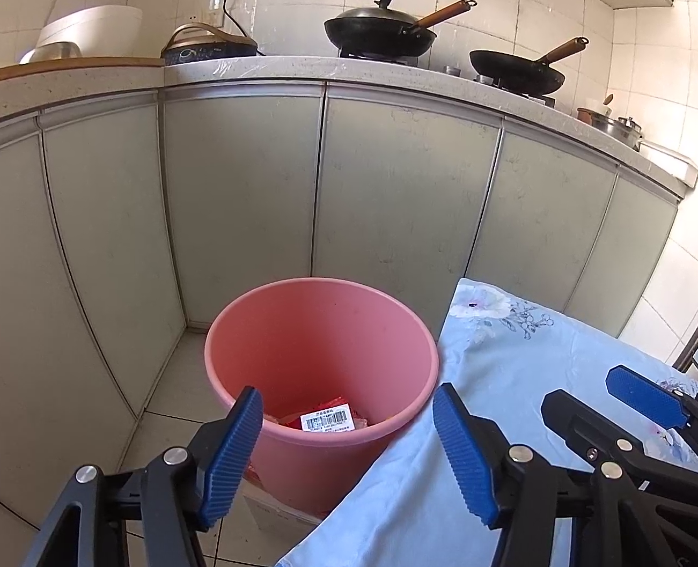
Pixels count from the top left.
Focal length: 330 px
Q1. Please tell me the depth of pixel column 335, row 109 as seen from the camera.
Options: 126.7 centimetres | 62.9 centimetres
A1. 62.9 centimetres

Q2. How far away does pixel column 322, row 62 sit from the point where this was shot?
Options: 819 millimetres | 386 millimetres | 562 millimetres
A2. 562 millimetres

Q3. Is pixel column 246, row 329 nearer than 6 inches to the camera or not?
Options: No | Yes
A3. No

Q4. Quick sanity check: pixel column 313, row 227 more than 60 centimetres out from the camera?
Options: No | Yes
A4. Yes

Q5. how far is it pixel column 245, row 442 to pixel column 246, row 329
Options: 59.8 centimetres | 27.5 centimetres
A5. 27.5 centimetres

